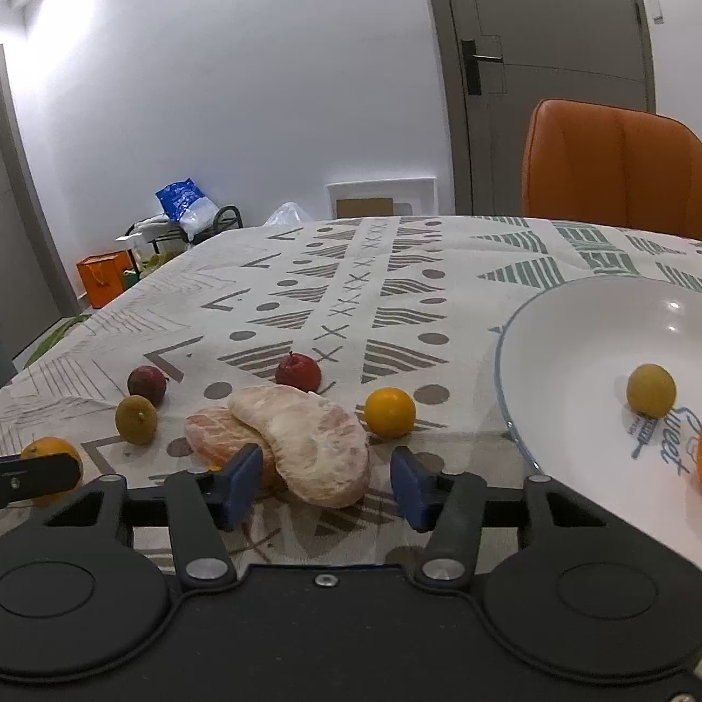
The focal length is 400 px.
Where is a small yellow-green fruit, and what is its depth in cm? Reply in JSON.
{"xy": [652, 391], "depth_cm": 14.9}
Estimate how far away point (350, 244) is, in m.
0.416
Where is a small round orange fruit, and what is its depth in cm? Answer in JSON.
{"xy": [49, 444], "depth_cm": 17.3}
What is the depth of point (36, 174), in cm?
194.6
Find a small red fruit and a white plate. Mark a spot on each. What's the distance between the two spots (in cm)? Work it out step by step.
Small red fruit: at (298, 371), depth ≈ 22.2 cm
White plate: at (571, 347), depth ≈ 18.9 cm
Offset in the image plane ≈ 14.8 cm
Depth offset = 22.2 - 18.9 = 3.3 cm
Total distance = √(offset in the image plane² + depth offset²) = √(14.8² + 3.3²) = 15.2 cm
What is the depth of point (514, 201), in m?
1.456
